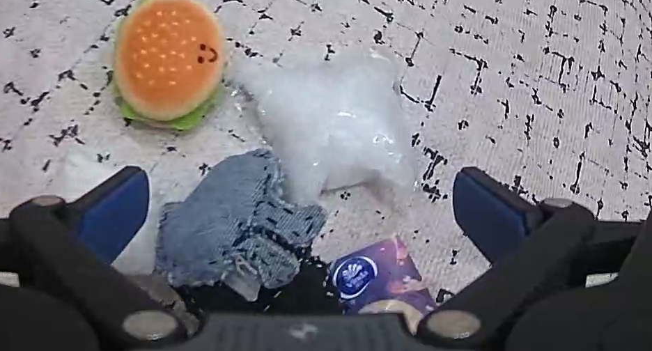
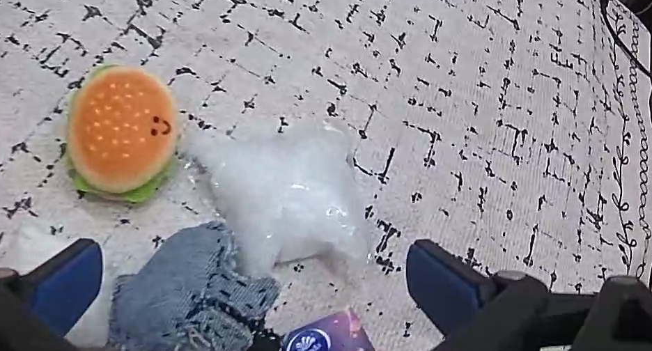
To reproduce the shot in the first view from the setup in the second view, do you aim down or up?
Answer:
down
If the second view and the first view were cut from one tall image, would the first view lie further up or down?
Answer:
down
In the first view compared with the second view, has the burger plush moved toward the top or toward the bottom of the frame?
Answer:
toward the top
